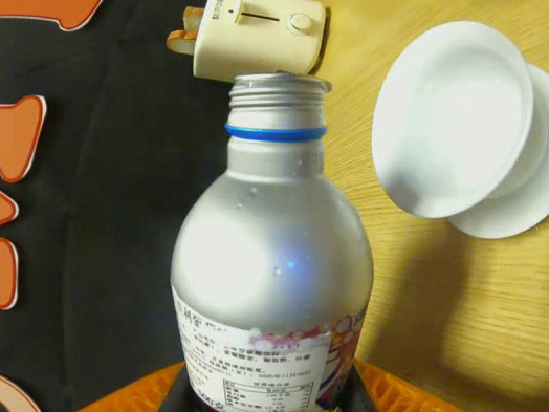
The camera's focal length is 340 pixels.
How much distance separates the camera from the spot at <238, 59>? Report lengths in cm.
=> 36.4
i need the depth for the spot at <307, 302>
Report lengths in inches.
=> 3.0
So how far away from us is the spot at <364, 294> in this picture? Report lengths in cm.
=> 8.9
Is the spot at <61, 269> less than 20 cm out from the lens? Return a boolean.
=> False
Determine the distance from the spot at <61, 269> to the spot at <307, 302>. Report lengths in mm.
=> 446
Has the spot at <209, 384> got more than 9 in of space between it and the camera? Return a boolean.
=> False
